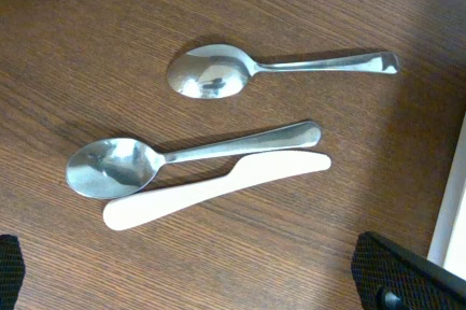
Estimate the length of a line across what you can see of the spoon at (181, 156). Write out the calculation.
Actual size: about 19.1 cm
Endpoints: (66, 176), (319, 133)
Apparent size = sqrt((319 - 66)^2 + (176 - 133)^2) = 257 px
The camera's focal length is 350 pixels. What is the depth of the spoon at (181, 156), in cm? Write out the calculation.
Distance from the camera = focal length * actual size / apparent size = 350 * 19.1 / 257 = 26.0 cm
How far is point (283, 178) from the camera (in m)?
0.268
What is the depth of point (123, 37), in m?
0.274
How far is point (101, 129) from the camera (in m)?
0.263
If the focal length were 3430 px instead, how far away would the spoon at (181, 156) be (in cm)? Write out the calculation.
Distance from the camera = focal length * actual size / apparent size = 3430 * 19.1 / 257 = 254.9 cm
